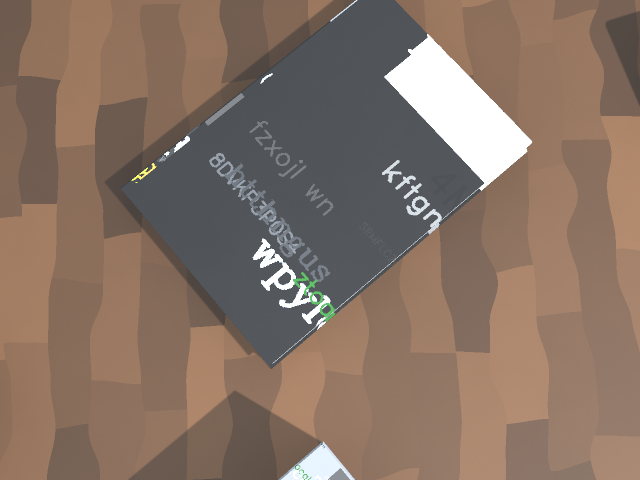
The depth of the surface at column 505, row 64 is 49.6 cm.
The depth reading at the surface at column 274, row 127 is 47.7 cm.
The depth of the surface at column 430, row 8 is 50.6 cm.
